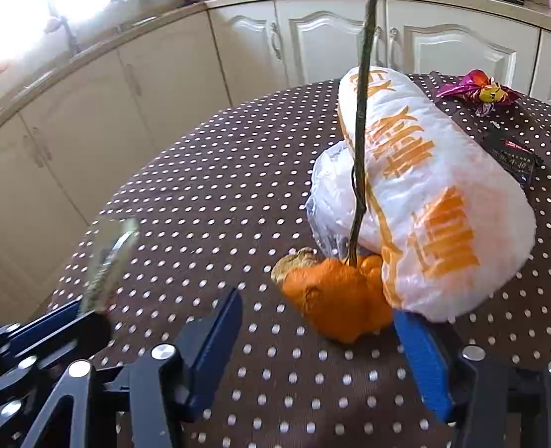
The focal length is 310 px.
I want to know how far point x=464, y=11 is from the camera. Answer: Approximately 48.3 cm.
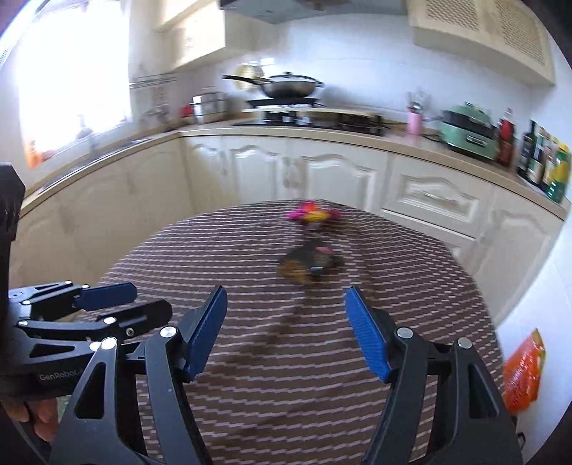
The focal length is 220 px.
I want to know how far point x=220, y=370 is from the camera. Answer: Approximately 17.0 cm.
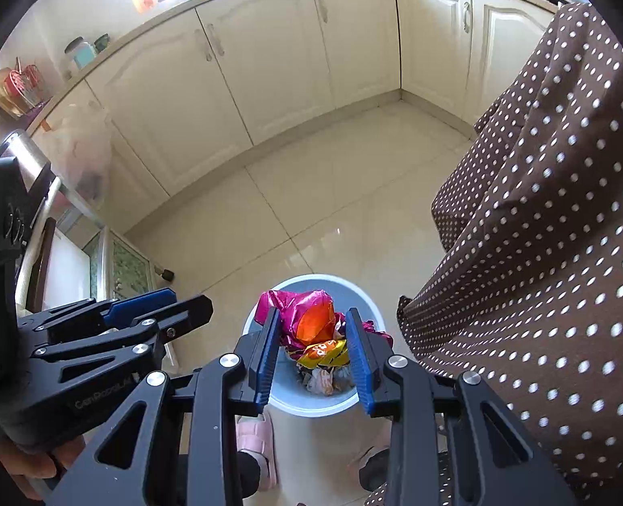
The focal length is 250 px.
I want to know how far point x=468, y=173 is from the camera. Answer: Approximately 23.0 cm.
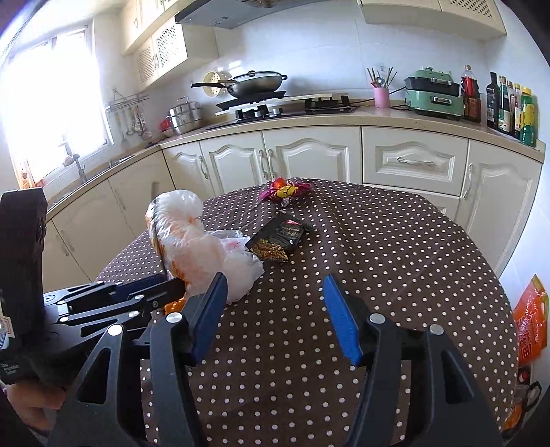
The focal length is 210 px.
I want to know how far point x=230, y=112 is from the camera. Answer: Approximately 144.5 cm.
